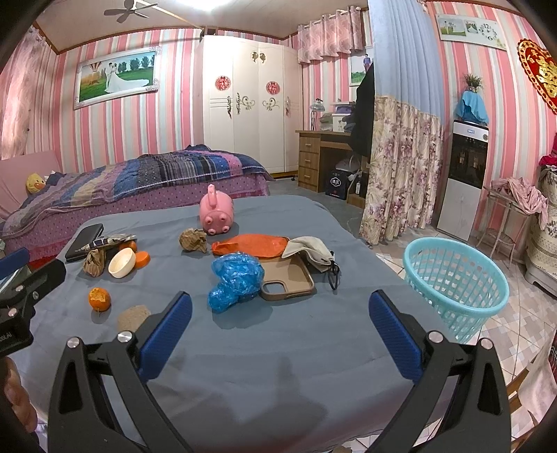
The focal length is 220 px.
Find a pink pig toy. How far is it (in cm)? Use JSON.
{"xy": [215, 209], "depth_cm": 41.4}
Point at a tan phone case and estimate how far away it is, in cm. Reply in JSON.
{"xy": [287, 281], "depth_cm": 30.6}
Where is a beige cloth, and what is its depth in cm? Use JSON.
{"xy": [308, 249], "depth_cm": 32.1}
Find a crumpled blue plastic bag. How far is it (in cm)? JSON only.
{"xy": [236, 280], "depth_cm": 25.2}
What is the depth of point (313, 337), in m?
0.219
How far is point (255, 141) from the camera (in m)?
2.801
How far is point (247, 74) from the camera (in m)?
2.354
